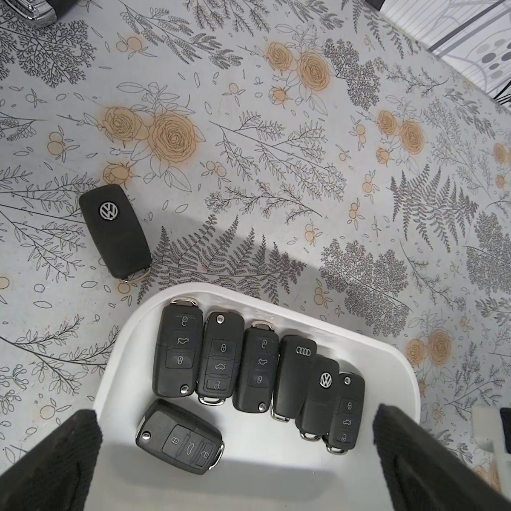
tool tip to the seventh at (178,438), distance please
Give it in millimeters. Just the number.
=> 147
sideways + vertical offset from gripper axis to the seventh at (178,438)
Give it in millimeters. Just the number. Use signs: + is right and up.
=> -40, -122
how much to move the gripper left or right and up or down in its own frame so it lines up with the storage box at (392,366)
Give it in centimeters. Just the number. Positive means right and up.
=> 13.4, -9.7
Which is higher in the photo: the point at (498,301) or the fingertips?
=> the point at (498,301)
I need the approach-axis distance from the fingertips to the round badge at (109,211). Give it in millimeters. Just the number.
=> 139
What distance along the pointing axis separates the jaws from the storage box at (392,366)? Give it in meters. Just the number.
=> 0.113
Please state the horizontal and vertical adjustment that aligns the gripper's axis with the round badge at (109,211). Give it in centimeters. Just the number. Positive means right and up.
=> -8.9, 2.2
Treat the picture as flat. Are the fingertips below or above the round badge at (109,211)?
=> below
